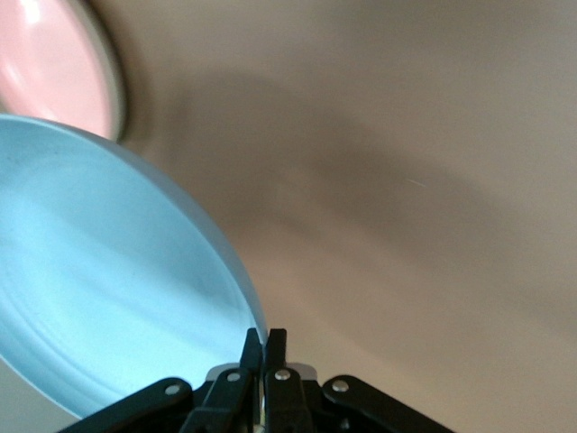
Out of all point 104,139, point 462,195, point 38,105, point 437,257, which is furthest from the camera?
point 38,105

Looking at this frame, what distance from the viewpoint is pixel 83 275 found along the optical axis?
19.6 centimetres

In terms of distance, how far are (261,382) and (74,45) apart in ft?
1.165

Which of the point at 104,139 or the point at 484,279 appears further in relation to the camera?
the point at 484,279

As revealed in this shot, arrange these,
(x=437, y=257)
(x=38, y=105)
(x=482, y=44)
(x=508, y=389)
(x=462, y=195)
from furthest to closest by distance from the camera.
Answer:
(x=38, y=105) > (x=508, y=389) > (x=437, y=257) > (x=462, y=195) > (x=482, y=44)

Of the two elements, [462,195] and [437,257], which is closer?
[462,195]

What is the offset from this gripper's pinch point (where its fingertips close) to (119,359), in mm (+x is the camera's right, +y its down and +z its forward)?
(-93, 26, 47)

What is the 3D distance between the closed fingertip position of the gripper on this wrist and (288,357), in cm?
29.1

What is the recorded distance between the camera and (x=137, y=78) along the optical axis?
334mm

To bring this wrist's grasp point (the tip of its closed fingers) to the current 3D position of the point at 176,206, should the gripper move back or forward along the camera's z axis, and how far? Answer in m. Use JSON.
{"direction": "back", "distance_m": 0.031}

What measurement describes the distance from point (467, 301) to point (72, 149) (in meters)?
0.277

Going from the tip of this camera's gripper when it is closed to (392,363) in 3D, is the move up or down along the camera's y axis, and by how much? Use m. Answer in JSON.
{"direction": "down", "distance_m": 0.085}

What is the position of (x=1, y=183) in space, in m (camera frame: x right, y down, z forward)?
(-0.141, -0.017, 0.169)

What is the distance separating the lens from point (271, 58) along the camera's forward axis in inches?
10.06

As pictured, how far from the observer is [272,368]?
122 mm

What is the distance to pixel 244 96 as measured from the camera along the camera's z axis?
0.283 m

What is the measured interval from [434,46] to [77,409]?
0.299m

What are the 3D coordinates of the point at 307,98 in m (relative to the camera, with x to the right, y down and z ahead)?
(0.013, -0.088, 0.257)

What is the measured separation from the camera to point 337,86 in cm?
24.1

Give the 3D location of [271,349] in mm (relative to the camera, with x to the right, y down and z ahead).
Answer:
(-7, 52, 138)

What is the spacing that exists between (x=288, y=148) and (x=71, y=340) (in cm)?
20.1

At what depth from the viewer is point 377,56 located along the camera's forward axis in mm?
220

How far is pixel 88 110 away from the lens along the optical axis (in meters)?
0.360

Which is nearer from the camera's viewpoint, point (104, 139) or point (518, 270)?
point (104, 139)

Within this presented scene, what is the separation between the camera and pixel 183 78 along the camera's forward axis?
1.004ft

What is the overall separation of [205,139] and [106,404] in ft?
0.732

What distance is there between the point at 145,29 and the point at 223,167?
13.5cm
